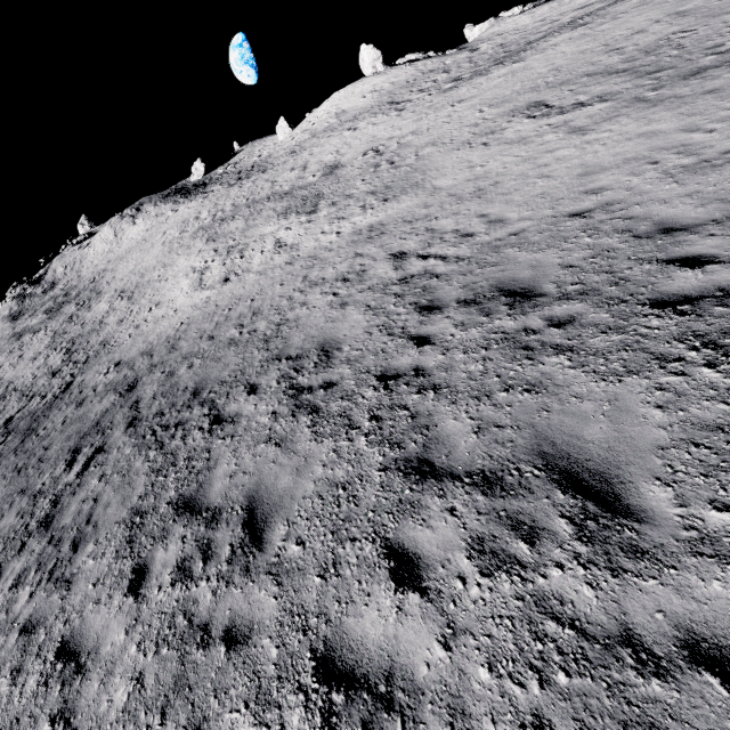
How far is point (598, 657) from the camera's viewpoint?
257 cm

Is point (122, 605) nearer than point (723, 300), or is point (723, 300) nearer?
point (723, 300)

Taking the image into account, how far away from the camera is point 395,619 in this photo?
11.0 feet

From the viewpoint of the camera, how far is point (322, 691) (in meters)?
3.16

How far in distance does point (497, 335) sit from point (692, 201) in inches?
173

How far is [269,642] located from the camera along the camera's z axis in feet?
12.1

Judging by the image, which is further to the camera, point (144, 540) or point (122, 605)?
point (144, 540)

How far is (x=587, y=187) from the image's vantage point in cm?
877

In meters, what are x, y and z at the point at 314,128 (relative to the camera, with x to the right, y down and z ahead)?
(-5.79, -26.99, 41.62)

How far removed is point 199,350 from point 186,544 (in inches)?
337

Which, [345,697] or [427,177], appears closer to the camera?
[345,697]

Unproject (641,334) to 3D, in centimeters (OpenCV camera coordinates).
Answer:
(352, -38, 465)

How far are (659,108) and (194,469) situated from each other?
14935mm

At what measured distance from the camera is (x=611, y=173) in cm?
873

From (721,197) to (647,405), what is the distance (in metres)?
5.00

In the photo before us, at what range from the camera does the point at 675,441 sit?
11.3 feet

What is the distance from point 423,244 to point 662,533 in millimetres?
9267

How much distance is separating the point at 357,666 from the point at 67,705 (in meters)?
3.67

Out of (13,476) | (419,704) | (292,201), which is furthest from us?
(292,201)

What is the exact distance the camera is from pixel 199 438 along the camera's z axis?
773cm

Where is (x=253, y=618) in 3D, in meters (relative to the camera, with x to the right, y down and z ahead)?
(-1.21, 2.76, 3.97)

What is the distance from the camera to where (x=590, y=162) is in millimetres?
9711

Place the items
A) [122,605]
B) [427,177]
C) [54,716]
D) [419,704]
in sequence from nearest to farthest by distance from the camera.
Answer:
1. [419,704]
2. [54,716]
3. [122,605]
4. [427,177]
